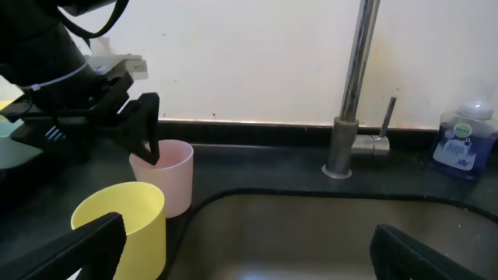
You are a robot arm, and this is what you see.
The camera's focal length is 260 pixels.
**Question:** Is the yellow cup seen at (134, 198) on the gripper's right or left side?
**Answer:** left

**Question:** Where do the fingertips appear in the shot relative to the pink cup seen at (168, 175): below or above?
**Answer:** below

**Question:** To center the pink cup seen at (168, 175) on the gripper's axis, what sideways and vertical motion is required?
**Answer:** left 0.095 m, down 0.097 m

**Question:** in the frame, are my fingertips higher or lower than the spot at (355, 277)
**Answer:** higher

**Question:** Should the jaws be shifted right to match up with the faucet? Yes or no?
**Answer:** yes

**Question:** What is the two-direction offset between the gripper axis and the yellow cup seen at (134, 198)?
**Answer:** left 0.121 m, down 0.101 m

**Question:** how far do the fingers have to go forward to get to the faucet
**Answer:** 0.276 m

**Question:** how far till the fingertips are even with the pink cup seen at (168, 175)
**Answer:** 0.170 m

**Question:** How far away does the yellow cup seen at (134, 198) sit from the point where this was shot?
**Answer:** 0.265 m

